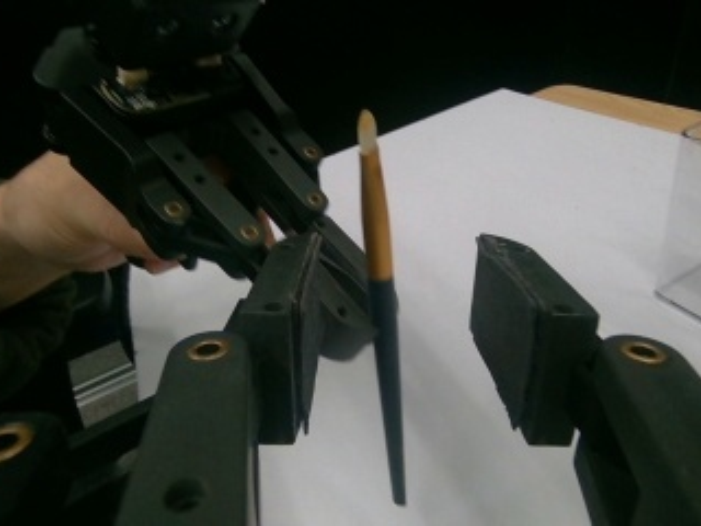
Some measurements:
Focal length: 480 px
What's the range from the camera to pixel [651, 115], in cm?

51.3 centimetres

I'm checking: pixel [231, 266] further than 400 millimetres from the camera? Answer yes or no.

no

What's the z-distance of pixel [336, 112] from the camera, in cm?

120.7 centimetres

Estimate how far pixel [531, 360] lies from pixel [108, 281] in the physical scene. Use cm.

40.7 centimetres

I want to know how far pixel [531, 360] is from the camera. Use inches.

3.0 inches

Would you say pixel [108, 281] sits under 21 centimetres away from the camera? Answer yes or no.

no

